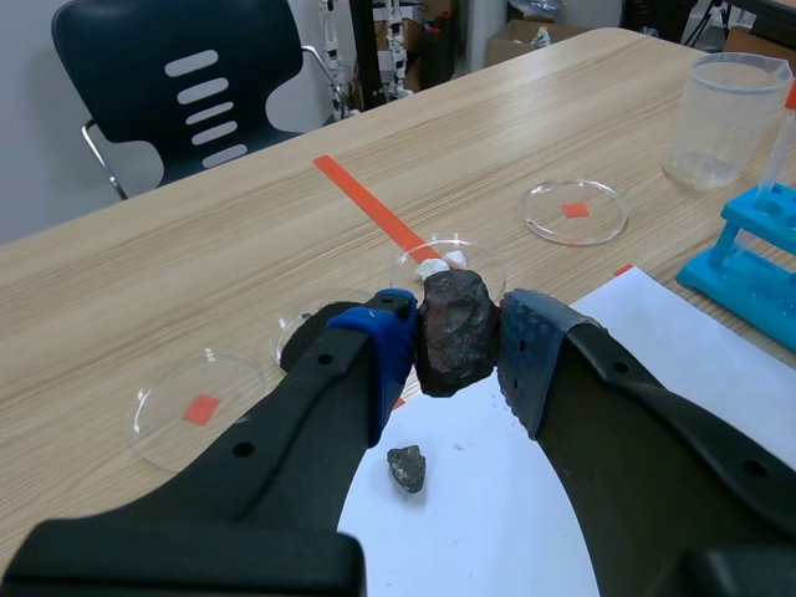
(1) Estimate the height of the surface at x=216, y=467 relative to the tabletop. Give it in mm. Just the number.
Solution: 204
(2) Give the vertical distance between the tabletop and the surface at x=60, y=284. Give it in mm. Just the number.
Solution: 0
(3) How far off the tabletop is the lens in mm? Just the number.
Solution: 271
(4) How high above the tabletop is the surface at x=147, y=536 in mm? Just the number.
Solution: 218
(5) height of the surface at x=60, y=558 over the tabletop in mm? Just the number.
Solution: 219
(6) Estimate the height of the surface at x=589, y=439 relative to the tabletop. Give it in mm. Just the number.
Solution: 176
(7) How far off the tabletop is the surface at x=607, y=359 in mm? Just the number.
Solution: 188
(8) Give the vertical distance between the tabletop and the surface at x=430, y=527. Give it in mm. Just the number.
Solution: 0
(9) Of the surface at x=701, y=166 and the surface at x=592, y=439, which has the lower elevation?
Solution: surface at x=701, y=166
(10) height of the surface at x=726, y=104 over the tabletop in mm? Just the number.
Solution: 79
